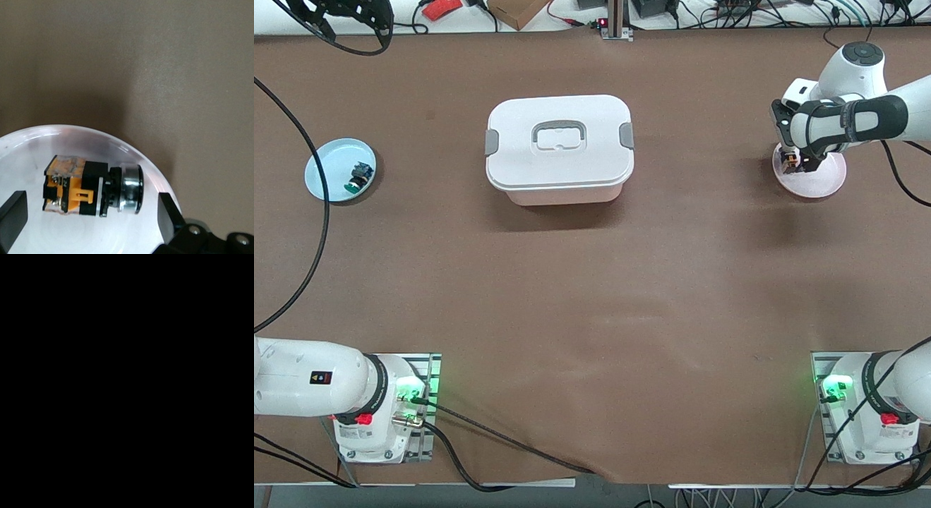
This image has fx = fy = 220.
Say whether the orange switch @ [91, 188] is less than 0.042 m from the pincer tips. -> Yep
